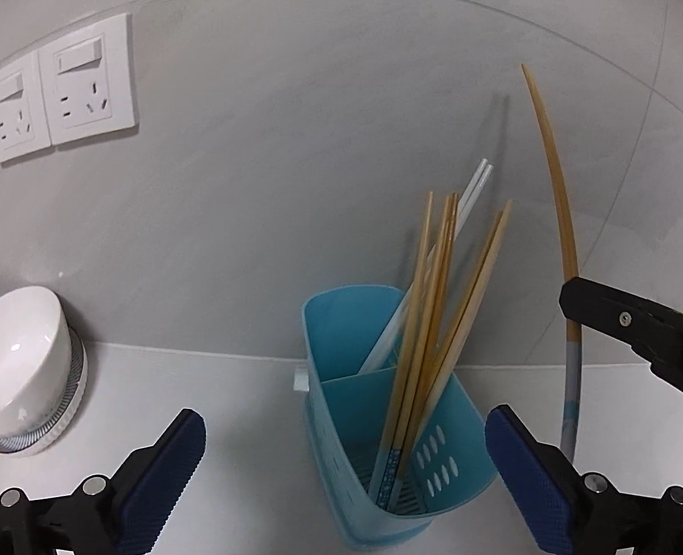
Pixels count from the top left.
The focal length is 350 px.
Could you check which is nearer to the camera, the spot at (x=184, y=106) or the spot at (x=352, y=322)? The spot at (x=184, y=106).
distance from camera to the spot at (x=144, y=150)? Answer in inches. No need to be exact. Roughly 9 in.
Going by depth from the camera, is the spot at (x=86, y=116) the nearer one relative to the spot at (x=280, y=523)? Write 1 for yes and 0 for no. 1
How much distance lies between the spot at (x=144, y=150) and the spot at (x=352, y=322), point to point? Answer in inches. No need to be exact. Roughly 8 in.
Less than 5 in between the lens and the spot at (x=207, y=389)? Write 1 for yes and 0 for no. 0
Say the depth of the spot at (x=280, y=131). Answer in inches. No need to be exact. Roughly 9 in.
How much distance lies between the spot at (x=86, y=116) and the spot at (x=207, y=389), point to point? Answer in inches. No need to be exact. Roughly 11 in.
